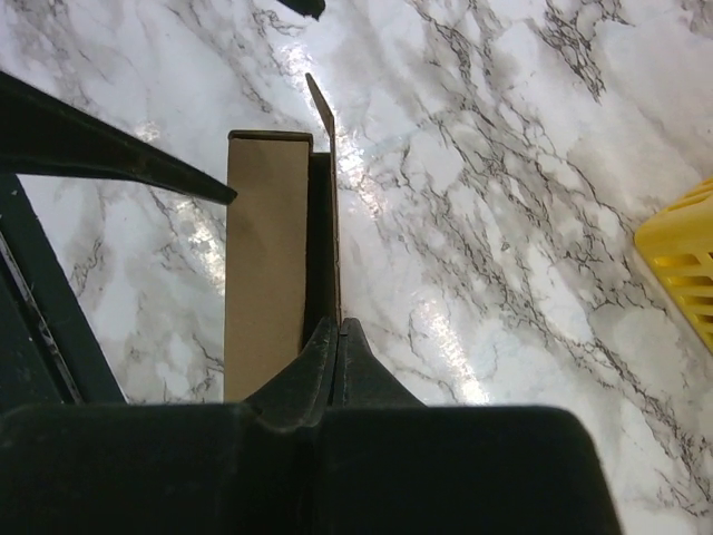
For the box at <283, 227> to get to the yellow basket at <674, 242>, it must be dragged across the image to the right.
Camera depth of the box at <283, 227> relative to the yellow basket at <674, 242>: closer.
